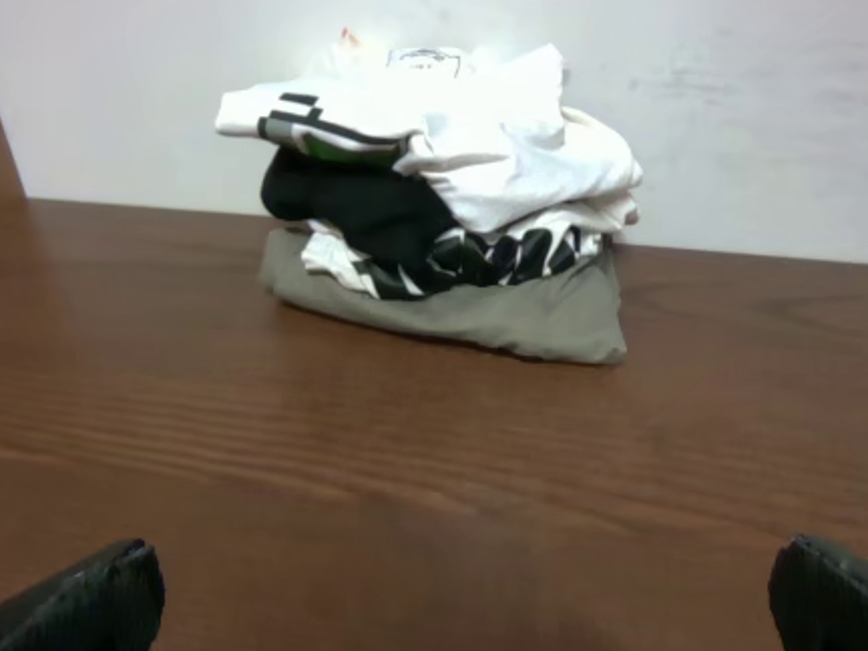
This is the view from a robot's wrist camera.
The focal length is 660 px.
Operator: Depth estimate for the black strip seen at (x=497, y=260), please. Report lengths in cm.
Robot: The black strip seen at (x=497, y=260) sits about 42.6 centimetres away.
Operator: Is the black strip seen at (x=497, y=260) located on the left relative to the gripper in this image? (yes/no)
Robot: No
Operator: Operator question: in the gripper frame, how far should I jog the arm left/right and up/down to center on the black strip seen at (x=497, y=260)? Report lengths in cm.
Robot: The in-plane displacement from the gripper axis to the black strip seen at (x=497, y=260) amounts to 1.7 centimetres to the right and 6.8 centimetres down.
